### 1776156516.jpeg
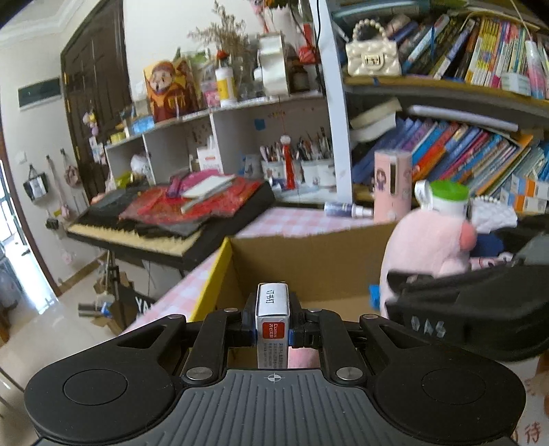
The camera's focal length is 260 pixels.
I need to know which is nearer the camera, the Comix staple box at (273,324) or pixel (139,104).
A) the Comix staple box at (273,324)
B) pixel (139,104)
A)
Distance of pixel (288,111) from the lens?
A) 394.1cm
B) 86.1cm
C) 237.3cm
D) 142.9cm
B)
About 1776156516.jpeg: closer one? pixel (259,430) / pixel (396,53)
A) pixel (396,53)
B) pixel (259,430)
B)
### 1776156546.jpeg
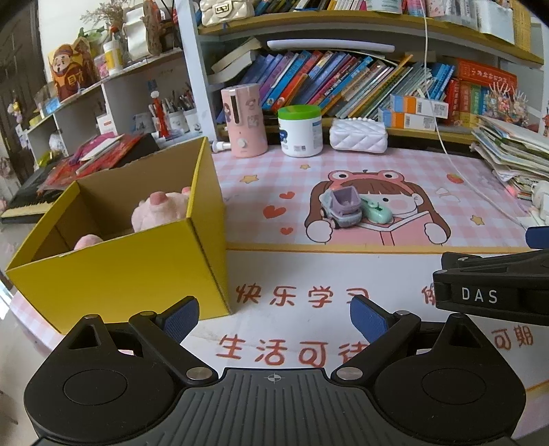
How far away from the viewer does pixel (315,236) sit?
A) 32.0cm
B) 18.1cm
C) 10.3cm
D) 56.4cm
A)
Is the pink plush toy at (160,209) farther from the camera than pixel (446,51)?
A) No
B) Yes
A)
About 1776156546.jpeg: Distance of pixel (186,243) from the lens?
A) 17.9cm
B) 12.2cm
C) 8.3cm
A)
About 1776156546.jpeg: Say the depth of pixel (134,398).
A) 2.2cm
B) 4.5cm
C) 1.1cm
B)
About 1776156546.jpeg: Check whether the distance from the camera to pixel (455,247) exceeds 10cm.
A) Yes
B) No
A)
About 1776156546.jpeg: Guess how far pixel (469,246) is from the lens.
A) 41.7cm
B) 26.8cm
B)
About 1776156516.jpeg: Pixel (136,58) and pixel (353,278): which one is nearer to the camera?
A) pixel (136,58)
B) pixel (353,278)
B)
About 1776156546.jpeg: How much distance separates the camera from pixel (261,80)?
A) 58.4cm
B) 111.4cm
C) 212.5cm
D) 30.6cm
A)
